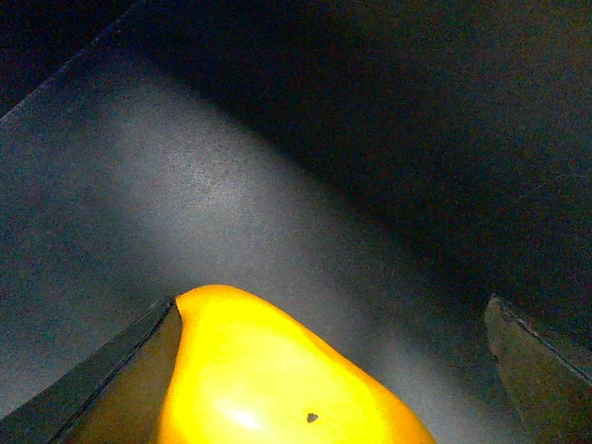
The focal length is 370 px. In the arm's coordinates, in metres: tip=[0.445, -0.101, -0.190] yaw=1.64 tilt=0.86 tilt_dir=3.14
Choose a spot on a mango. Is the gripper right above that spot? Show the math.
Mango: at (268, 379)
Spot straight below the gripper: (307, 320)
Error right in the image ~ -0.015 m
Error up in the image ~ -0.018 m
Image right, in the arm's axes = (cos(yaw), sin(yaw)) = (cos(1.64), sin(1.64)) = (-0.069, 0.998)
Image up, in the arm's axes = (-sin(yaw), cos(yaw)) = (-0.998, -0.069)
Move = error right * image right + error up * image up = -0.015 * (-0.069, 0.998) + (-0.018) * (-0.998, -0.069) = (0.019, -0.014) m
Target = tip + move = (0.445, -0.101) + (0.019, -0.014) = (0.464, -0.115) m
Distance to move = sqrt(0.019**2 + (-0.014)**2) = 0.024 m
Lined up (within 0.02 m)? 0.024 >= 0.02, so no
